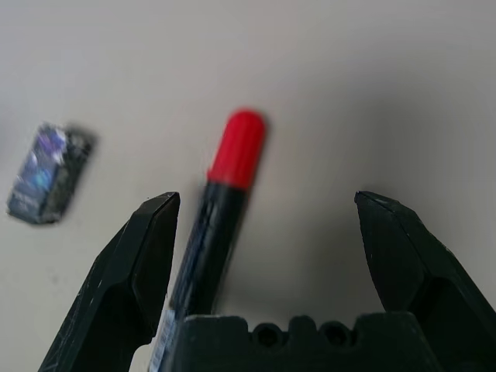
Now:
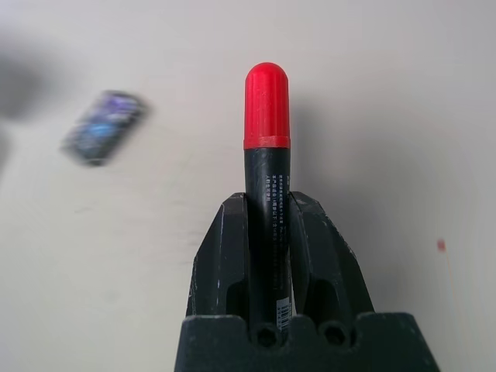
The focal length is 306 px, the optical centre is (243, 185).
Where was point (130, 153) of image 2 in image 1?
[87, 198]
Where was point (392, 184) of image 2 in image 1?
[413, 140]
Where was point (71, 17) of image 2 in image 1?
out of view
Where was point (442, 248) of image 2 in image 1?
out of view
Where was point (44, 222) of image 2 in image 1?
[10, 311]
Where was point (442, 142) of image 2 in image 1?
[461, 67]
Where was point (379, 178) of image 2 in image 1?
[394, 137]
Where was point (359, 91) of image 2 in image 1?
[335, 39]
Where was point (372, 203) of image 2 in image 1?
[395, 170]
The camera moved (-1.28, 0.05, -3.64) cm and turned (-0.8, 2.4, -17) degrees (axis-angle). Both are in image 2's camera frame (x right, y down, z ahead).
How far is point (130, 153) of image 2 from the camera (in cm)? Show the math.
Same point in image 1: (87, 198)
Lens distortion: small
Without the rotation = (87, 198) rotated by (0.8, -2.4, 17) degrees = (74, 145)
Shift in x = 74 - 130 = -56 px
Pixels from centre = 74 - 243 = -169 px
Depth = (focal length * move right - pixels from centre * move ahead) / shift = (306 * (-1.28) - (-169) * (-3.64)) / (-56) = (-391.68 - 615.16) / (-56) = -1006.84 / (-56) = 18.0 cm
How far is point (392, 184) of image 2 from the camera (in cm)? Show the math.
Same point in image 1: (413, 140)
Lens distortion: small
Without the rotation = (413, 140) rotated by (0.8, -2.4, 17) degrees = (403, 186)
Shift in x = 403 - 392 = 11 px
Pixels from centre = 403 - 243 = 160 px
Depth = (focal length * move right - pixels from centre * move ahead) / shift = (306 * (-1.28) - 160 * (-3.64)) / 11 = (-391.68 - (-582.4)) / 11 = 190.72 / 11 = 17.3 cm
